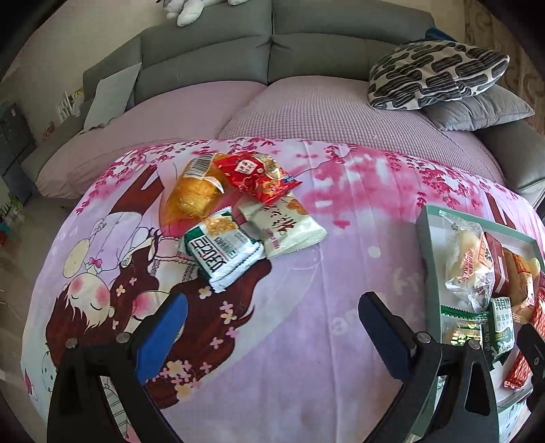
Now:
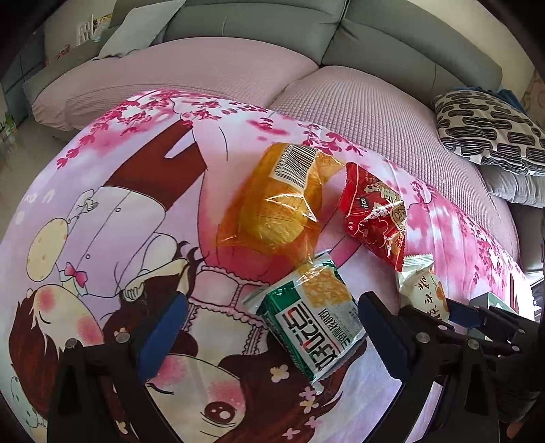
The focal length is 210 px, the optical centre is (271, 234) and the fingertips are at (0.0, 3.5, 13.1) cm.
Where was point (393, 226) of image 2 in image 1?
[265, 177]
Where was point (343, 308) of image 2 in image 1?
[230, 234]
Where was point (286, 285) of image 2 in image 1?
[195, 229]
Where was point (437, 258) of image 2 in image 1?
[353, 194]
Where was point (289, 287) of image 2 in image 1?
[196, 229]
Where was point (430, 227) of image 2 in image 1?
[344, 174]
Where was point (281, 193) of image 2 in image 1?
[187, 183]
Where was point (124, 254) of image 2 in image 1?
[121, 243]
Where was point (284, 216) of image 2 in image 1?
[191, 194]
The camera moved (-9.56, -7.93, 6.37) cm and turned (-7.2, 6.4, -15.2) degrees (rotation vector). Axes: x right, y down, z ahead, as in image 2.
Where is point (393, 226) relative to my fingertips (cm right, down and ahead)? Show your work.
Match in image 1: (265, 177)
Lens distortion: too large to triangulate
Depth ≈ 14.0 cm
Right of the camera ≈ 9.3 cm
Down from the camera ≈ -0.6 cm
From the fingertips = (right, down, depth) - fingertips = (9.3, -0.6, 14.0) - (0.0, 3.5, 13.1) = (9.3, -4.1, 0.9) cm
If I closed now, would that point be between the fingertips? no
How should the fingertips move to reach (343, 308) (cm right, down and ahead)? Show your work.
Match in image 1: (230, 234)
Lens distortion: small
With the camera's turn undone = (230, 234) rotated by (7.2, -6.4, 15.2) degrees = (210, 193)
Disparity in x = 210 - 343 = -133 px
Pixels from centre = 210 - 271 = -61 px
Depth = (focal length · move right - pixels from centre · move ahead) / disparity = (210 · (-9.56) - (-61) · 6.37) / (-133) = (-2007.6 - (-388.57)) / (-133) = -1619.03 / (-133) = 12.2 cm
Right of the camera ≈ 4.5 cm
Down from the camera ≈ 4.7 cm
From the fingertips = (right, down, depth) - fingertips = (4.5, 4.7, 12.2) - (0.0, 3.5, 13.1) = (4.5, 1.2, -0.9) cm
If I closed now, would that point be between the fingertips? maybe
